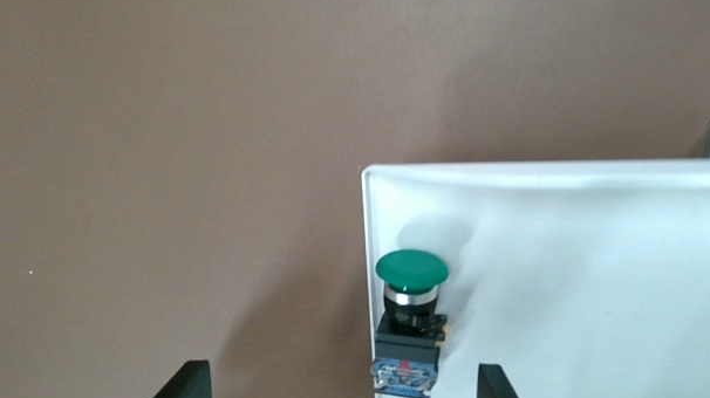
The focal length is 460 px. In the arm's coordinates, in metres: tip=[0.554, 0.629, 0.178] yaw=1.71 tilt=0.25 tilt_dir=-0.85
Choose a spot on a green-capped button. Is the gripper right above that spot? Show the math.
Green-capped button: at (412, 272)
Where the gripper would land: (386, 290)
Offset right in the image ≈ 0.013 m
Offset up in the image ≈ 0.009 m
Image right, in the arm's axes = (cos(yaw), sin(yaw)) = (cos(1.71), sin(1.71)) = (-0.139, 0.990)
Image up, in the arm's axes = (-sin(yaw), cos(yaw)) = (-0.990, -0.139)
Move = offset right × image right + offset up × image up = 0.013 × (-0.139, 0.990) + 0.009 × (-0.990, -0.139) = (-0.011, 0.012) m
Target = tip + move = (0.554, 0.629) + (-0.011, 0.012) = (0.543, 0.641) m
Length of the move = √((-0.011)² + 0.012²) = 0.016 m
Lined up (within 0.02 m)? 0.016 < 0.02, so yes
